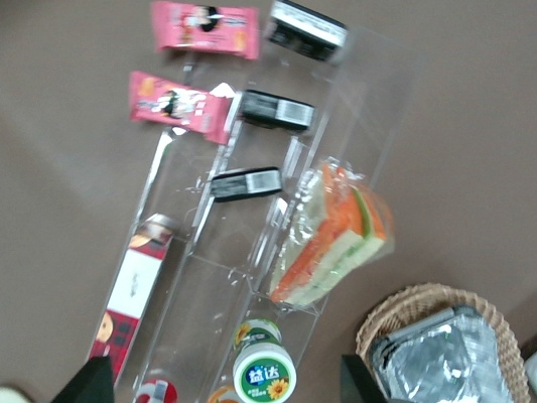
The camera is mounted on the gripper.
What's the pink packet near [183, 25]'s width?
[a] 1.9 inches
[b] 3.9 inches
[a]
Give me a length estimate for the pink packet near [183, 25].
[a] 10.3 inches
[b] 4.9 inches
[b]
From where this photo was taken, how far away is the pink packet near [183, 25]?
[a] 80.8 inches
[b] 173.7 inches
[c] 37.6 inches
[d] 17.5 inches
[d]
